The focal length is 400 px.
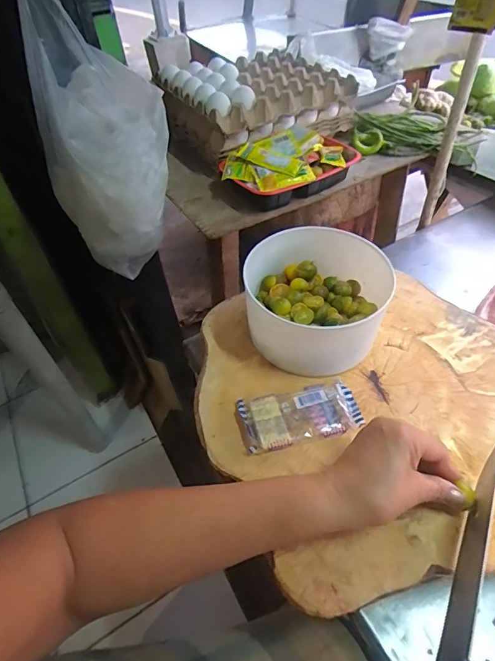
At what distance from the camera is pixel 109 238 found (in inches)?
25.10

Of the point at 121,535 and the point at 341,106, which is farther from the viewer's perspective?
the point at 341,106

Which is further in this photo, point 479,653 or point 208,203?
point 208,203

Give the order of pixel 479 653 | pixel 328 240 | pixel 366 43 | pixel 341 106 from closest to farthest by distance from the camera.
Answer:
pixel 479 653, pixel 328 240, pixel 341 106, pixel 366 43

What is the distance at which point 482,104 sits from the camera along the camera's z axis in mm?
1047

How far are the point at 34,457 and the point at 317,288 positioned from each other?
1201 mm

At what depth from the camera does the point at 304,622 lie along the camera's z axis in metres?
0.43

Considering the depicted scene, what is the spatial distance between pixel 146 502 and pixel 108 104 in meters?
0.54

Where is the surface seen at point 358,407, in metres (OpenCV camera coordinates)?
(0.118, 0.080, 0.435)

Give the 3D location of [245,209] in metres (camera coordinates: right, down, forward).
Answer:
(-0.004, -0.194, 0.631)

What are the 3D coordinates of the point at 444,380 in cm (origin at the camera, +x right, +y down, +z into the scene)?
(22.5, 5.6, 46.8)

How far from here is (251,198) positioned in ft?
2.02

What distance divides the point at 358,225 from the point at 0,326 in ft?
4.21

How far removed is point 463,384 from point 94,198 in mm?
557

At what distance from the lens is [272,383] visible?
469 mm

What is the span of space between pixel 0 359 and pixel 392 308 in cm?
144.9

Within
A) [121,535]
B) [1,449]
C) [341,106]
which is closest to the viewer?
[121,535]

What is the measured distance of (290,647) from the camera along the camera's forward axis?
407 mm

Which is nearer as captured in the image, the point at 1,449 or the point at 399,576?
the point at 399,576

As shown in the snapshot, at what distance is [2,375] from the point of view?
1.48 metres

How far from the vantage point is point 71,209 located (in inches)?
27.44

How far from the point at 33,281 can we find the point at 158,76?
1.974ft

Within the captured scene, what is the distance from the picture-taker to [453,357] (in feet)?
1.60
